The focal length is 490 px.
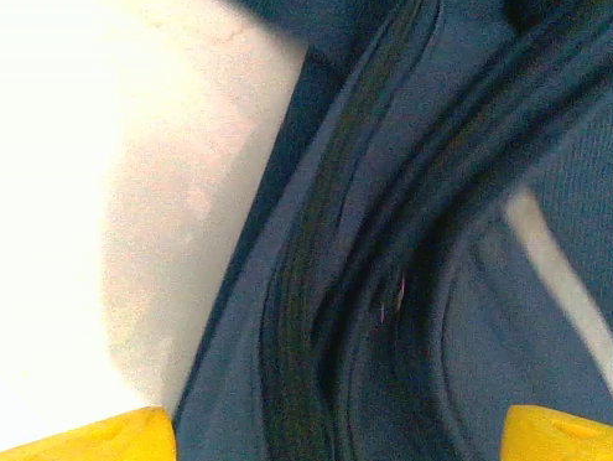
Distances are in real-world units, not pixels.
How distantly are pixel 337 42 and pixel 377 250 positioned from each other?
7.0 cm

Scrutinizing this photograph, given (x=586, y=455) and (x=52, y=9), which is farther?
(x=52, y=9)

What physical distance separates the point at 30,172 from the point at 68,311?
44mm

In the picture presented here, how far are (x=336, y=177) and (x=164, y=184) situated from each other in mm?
55

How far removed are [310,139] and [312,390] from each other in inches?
3.26

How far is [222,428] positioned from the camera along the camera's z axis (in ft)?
0.518

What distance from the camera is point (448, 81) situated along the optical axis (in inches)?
6.55

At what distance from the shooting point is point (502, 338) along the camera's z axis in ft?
0.583

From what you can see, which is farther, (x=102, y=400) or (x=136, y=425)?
(x=102, y=400)

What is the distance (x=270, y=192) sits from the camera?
0.166 meters

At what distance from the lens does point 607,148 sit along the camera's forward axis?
17.6cm

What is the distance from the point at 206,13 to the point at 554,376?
18.2 cm

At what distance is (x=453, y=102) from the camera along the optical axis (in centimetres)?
16.8

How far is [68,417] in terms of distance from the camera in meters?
0.158

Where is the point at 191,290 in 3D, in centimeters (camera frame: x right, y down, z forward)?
(-3.9, 2.0, 16.6)

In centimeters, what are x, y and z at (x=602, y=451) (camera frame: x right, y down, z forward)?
(4.3, 3.2, 6.7)

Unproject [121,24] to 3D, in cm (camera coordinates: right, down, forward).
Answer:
(-5.5, -6.2, 15.1)

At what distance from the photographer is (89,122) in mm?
151

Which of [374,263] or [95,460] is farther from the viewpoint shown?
[374,263]

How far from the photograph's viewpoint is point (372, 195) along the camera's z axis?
16.5 centimetres

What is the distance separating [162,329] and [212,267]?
0.026 metres
